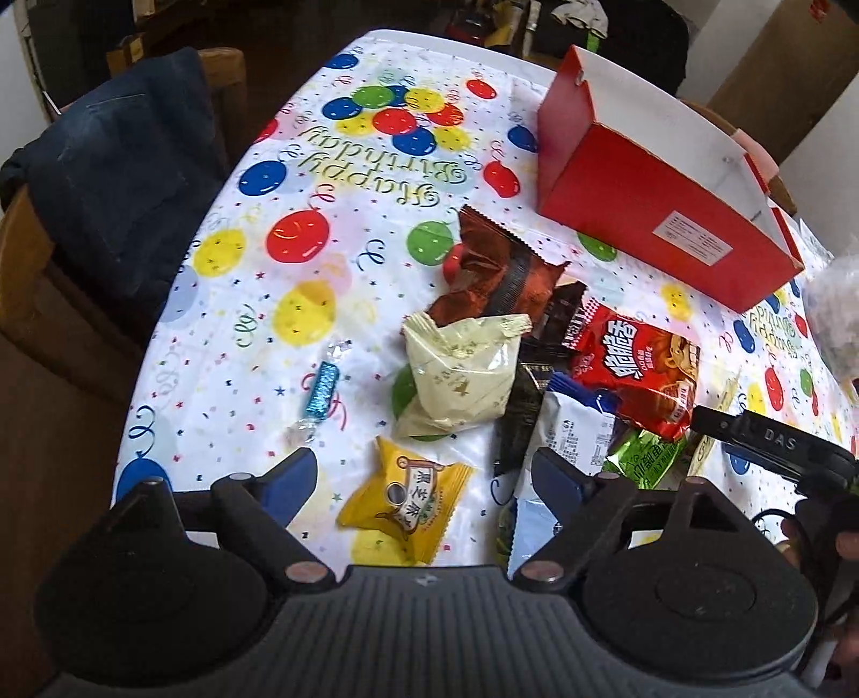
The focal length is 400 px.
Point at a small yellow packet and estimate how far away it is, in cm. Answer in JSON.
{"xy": [409, 500], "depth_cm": 19.4}
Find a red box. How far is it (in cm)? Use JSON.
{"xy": [639, 173], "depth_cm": 25.3}
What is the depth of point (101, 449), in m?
0.652
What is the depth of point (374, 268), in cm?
26.9
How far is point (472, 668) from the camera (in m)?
0.040
